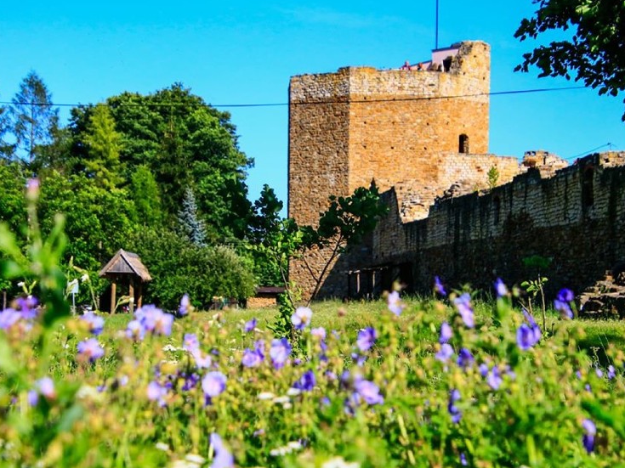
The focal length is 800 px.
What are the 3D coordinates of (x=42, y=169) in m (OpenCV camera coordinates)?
(-14.35, -3.44, 42.50)

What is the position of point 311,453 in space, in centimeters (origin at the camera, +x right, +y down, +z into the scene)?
(0, 62, 224)

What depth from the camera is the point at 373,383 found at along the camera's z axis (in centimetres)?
267

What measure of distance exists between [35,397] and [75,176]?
40380mm

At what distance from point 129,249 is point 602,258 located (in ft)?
71.4

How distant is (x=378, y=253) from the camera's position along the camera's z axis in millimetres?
31083

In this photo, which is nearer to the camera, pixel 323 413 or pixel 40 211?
pixel 323 413

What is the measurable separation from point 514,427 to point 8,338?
1.46 m

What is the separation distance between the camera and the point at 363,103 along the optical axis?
107 ft

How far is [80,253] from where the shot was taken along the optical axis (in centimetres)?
3532

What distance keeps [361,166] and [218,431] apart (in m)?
30.0

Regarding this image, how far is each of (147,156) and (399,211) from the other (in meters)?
21.9

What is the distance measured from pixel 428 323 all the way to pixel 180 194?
43528 millimetres

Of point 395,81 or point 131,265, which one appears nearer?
point 131,265

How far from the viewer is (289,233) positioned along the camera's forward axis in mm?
8720

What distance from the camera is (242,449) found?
213cm

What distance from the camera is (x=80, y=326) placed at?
215cm

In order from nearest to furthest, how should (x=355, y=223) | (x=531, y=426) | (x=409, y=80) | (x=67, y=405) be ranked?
(x=67, y=405), (x=531, y=426), (x=355, y=223), (x=409, y=80)

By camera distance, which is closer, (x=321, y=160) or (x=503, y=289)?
(x=503, y=289)

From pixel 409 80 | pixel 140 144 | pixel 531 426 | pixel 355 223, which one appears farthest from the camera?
pixel 140 144

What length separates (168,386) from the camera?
2.98m

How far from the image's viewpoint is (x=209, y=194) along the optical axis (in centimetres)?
4515

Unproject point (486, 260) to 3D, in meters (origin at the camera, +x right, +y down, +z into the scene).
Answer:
(4.63, 0.70, 21.14)
